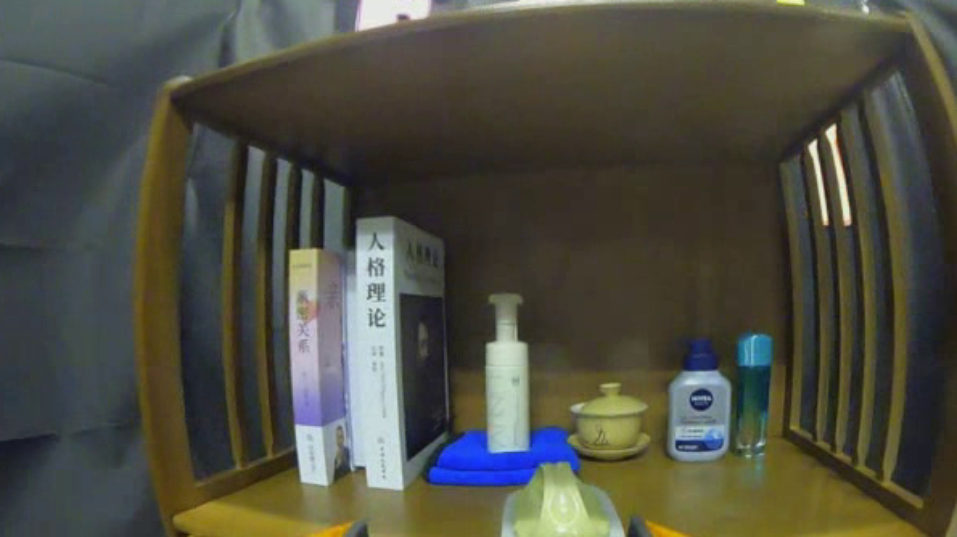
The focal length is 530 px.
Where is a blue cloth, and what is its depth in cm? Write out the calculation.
Position in the image: (468, 465)
Endpoints: (434, 462), (576, 453)
Span in pixels = sqrt((576 - 434)^2 + (462 - 453)^2) = 142 px
Real span: about 12.9 cm
Depth = focal length * real span / span in pixels = 530 * 12.9 / 142 = 48.1 cm
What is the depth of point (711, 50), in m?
0.303
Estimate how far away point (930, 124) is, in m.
0.219
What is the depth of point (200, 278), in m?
0.944
